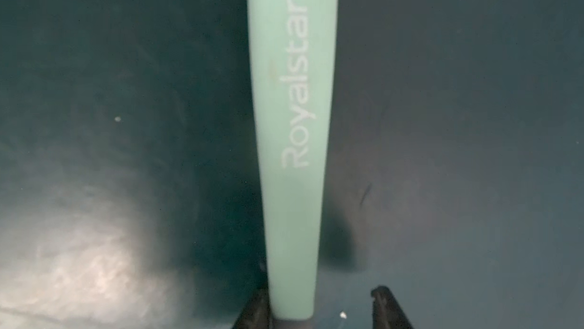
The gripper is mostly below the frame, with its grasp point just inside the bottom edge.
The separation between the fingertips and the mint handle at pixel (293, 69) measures 6.8 cm.
